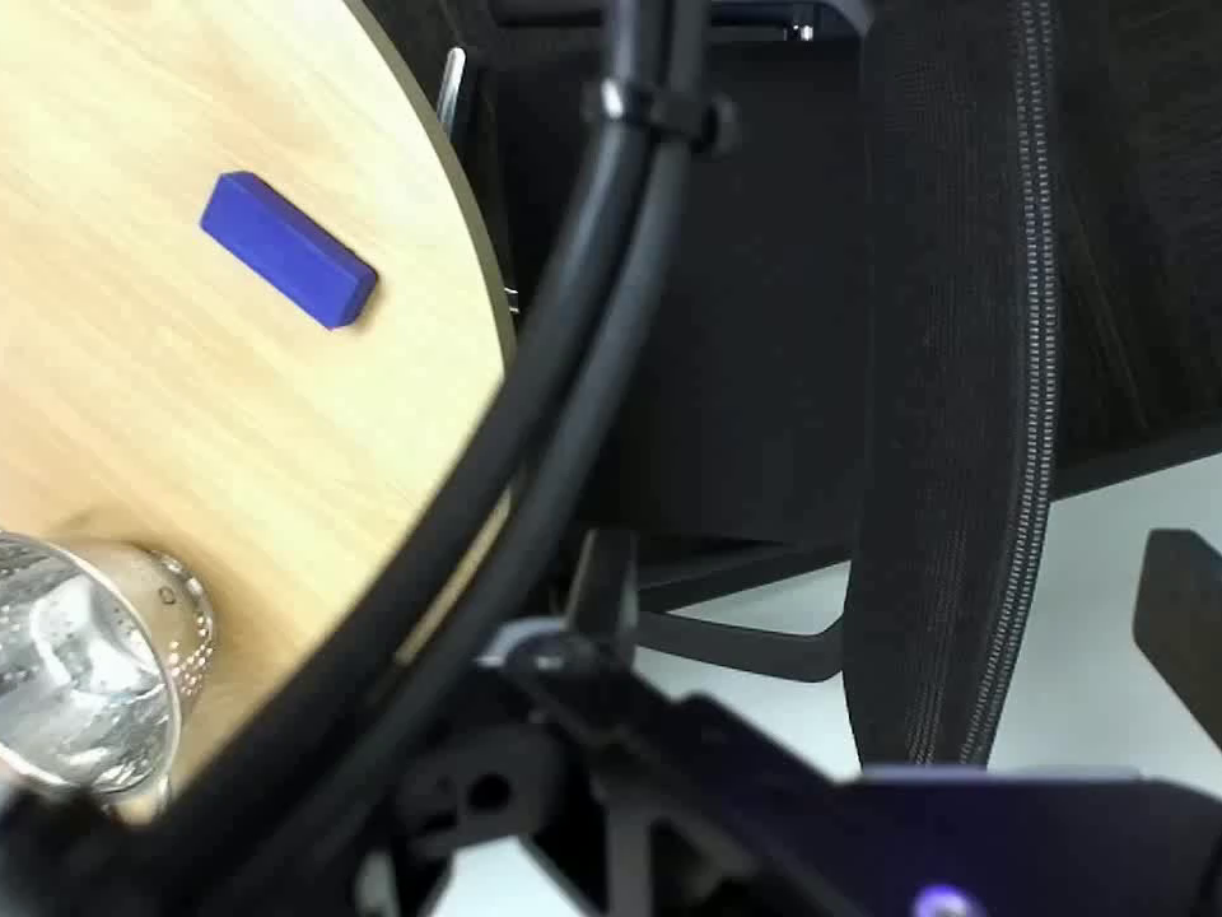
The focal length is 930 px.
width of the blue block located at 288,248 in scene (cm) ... 5.6
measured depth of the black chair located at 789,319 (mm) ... 886
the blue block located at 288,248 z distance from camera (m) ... 0.668
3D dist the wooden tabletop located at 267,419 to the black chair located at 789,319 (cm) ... 46.3
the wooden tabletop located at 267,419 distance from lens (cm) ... 75.3
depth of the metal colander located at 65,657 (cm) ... 81.8
